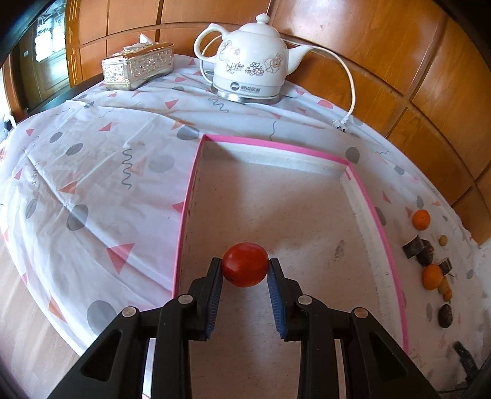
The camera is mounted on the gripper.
Q: would the red tomato be more than 6 cm across
Yes or no?
A: No.
Q: Need depth of the white kettle from the camera. Answer in cm.
A: Around 24.9 cm.
